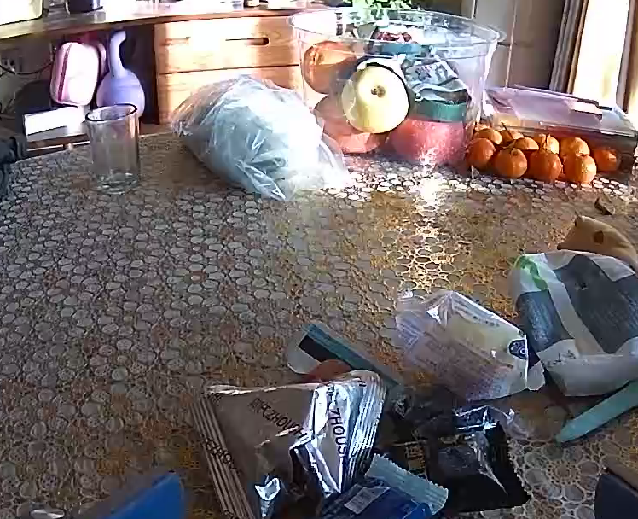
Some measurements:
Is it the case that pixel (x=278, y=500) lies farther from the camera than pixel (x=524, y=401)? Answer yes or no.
no
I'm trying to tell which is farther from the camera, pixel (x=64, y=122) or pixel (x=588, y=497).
pixel (x=64, y=122)
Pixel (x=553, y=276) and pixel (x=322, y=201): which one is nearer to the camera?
pixel (x=553, y=276)
